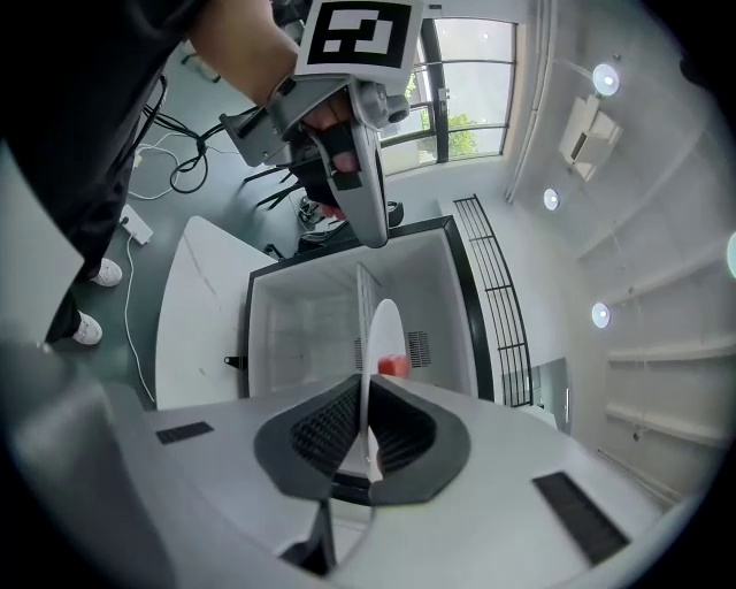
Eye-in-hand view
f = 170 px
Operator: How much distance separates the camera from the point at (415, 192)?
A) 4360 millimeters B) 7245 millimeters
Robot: A
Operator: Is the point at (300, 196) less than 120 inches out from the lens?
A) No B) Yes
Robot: B
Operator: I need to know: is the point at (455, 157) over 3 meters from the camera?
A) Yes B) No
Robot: A
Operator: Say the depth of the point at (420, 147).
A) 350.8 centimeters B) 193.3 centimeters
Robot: A
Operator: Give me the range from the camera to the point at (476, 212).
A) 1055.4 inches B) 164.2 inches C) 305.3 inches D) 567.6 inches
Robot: B
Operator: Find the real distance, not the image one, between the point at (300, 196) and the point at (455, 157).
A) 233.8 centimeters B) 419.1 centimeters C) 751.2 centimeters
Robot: B
